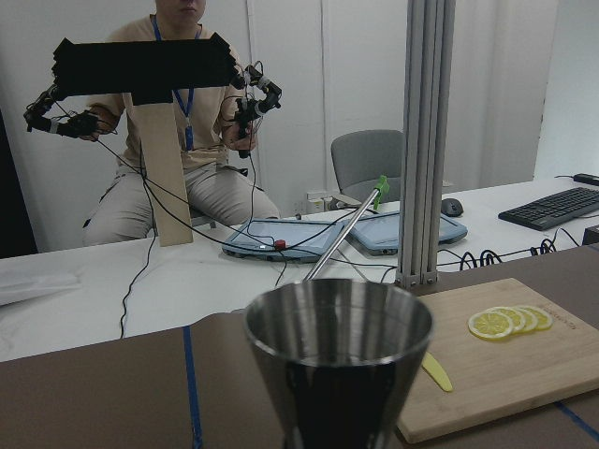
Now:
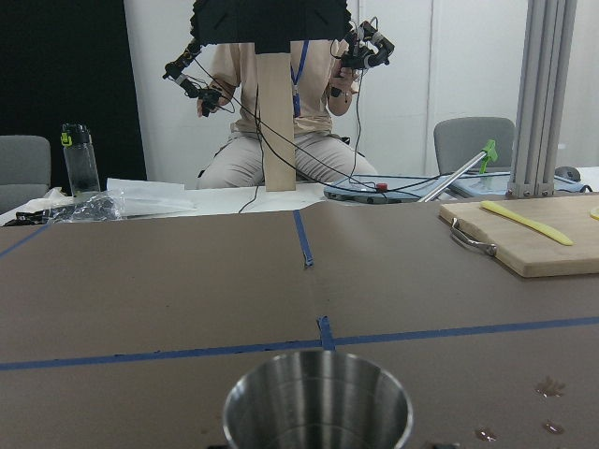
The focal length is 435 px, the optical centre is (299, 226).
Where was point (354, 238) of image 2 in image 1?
[246, 381]
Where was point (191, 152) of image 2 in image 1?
[76, 174]
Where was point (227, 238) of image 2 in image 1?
[107, 395]
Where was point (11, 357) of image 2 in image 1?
out of view
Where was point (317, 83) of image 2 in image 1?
[208, 114]
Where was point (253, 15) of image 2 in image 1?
[126, 65]
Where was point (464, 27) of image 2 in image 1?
[354, 35]
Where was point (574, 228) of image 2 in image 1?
[454, 356]
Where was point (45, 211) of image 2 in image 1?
out of view
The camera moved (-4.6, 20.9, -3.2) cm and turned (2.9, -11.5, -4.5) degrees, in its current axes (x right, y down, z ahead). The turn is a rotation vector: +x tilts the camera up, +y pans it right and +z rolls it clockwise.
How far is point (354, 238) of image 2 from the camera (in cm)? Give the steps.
Match in image 1: (246, 381)
Lens distortion: small
Corrected for the turn = (246, 381) rotated by (-2.9, 11.5, 4.5) degrees = (320, 404)
Disparity in y = 404 − 238 = 166 px
Pixels from centre = 404 − 226 = 178 px
Depth = (focal length × move down − pixels from centre × move ahead) / disparity = (435 × 20.9 − 178 × (-3.2)) / 166 = (9091.5 − (-569.6)) / 166 = 9661.1 / 166 = 58.2 cm
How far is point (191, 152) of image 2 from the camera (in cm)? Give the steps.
Match in image 1: (76, 174)
Lens distortion: small
Corrected for the turn = (76, 174) rotated by (-2.9, 11.5, 4.5) degrees = (181, 187)
Disparity in y = 187 − 152 = 35 px
Pixels from centre = 187 − 226 = -39 px
Depth = (focal length × move down − pixels from centre × move ahead) / disparity = (435 × 20.9 − (-39) × (-3.2)) / 35 = (9091.5 − 124.8) / 35 = 8966.7 / 35 = 256.2 cm
